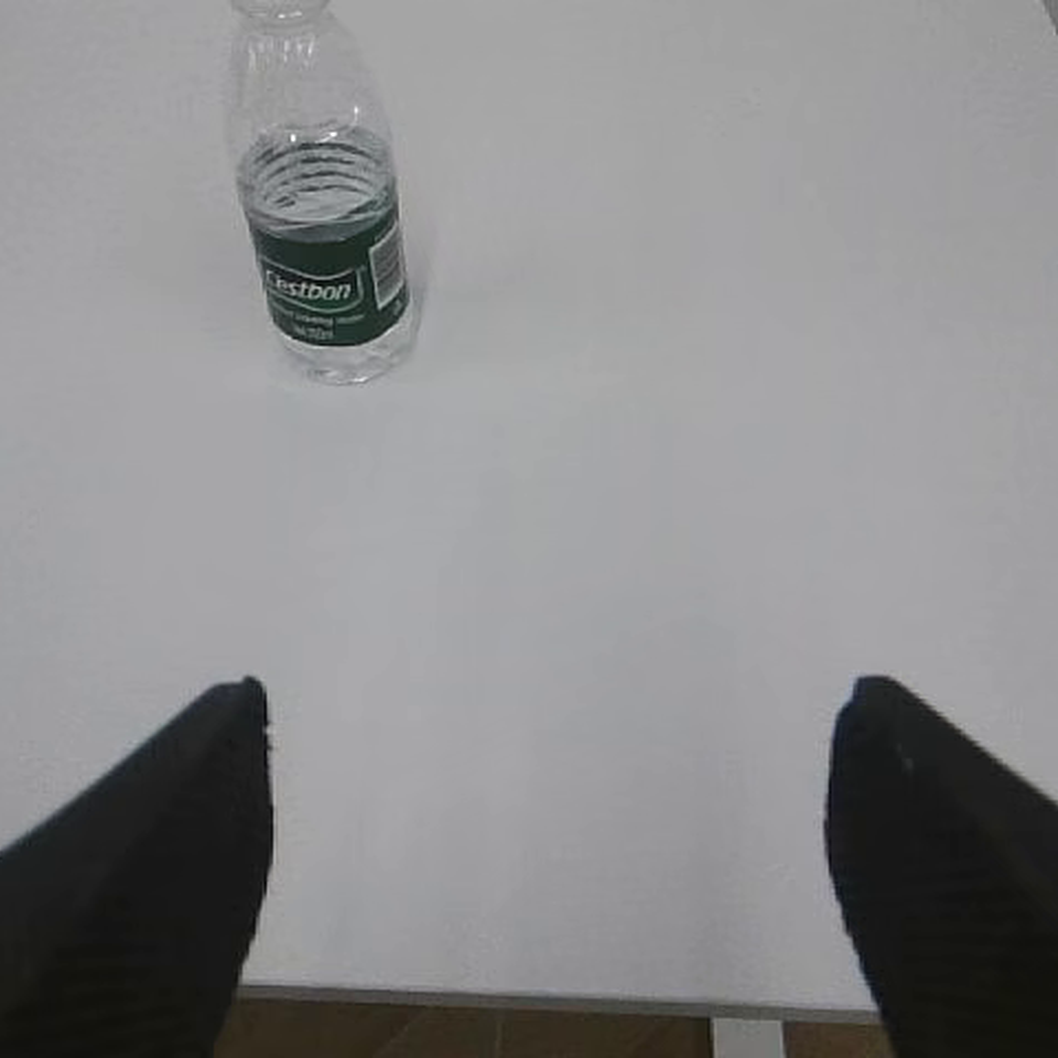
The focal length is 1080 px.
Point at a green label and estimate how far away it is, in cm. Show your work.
Position in the image: (331, 292)
Edge pixels: (264, 288), (404, 273)
Apparent size = √((404 − 264)² + (288 − 273)²) = 141 px
Physical size ≈ 5.4 cm
Distance = focal length × physical size / apparent size = 1080 × 5.4 / 141 = 41.4 cm
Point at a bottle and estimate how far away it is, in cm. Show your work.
Position in the image: (307, 122)
Edge pixels: (241, 198), (394, 178)
Apparent size = √((394 − 241)² + (198 − 178)²) = 154 px
Physical size ≈ 5.6 cm
Distance = focal length × physical size / apparent size = 1080 × 5.6 / 154 = 39.3 cm
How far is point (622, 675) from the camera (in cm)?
37.3
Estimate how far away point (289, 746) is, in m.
0.356
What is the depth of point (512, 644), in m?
0.381
